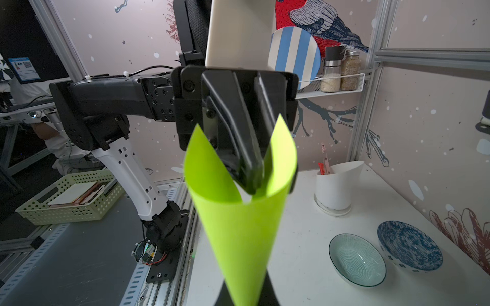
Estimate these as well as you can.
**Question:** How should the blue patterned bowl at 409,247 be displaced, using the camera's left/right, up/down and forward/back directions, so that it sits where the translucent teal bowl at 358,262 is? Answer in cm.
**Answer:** left 14.8 centimetres, down 1.8 centimetres, back 2.5 centimetres

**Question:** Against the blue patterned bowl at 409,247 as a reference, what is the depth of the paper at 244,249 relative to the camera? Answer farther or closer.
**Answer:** closer

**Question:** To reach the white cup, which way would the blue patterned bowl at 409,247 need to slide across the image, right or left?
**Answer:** left

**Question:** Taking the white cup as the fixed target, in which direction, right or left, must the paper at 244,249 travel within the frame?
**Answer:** right

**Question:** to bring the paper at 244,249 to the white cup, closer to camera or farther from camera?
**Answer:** farther

